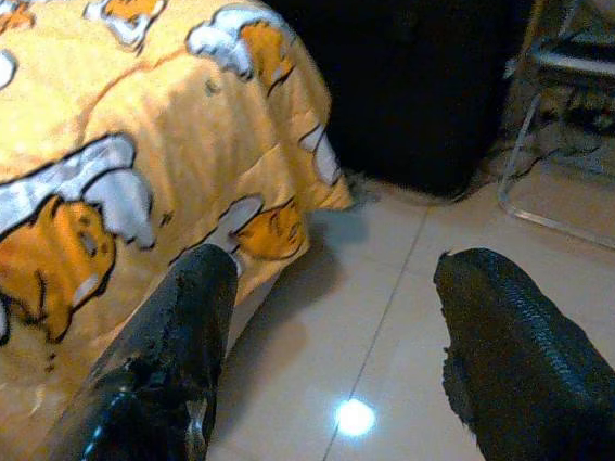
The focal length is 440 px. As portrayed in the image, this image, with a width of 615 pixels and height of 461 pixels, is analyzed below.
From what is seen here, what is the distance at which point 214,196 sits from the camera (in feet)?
2.081

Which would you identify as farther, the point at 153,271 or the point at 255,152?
the point at 255,152

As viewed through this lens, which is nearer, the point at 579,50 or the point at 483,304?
the point at 483,304

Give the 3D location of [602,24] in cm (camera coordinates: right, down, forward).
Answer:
(61.8, -43.2, 92.1)

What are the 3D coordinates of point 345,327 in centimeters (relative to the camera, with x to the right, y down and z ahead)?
(8.0, 20.6, 93.3)

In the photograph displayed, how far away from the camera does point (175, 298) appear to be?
0.074 metres

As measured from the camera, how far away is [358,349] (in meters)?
0.898

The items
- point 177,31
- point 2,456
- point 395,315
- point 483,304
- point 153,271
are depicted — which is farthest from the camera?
point 395,315

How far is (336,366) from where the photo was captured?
875mm

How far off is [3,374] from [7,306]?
0.064 meters

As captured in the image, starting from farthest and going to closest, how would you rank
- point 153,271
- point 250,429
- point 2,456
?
point 250,429
point 153,271
point 2,456

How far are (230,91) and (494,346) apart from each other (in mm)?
621

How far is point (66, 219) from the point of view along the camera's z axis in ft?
1.521

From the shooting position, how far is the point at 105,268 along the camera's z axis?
0.493 meters

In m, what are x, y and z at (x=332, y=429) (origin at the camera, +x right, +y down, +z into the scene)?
(0.044, 0.358, 0.790)

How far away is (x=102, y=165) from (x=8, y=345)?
0.209 m

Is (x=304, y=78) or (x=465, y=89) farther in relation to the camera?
(x=465, y=89)

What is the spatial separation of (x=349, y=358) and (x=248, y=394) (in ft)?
0.690

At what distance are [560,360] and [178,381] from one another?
2.18 inches

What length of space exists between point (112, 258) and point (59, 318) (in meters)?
0.082

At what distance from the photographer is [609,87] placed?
0.877m

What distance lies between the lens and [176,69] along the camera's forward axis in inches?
23.91

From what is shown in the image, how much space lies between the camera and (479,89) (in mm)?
980
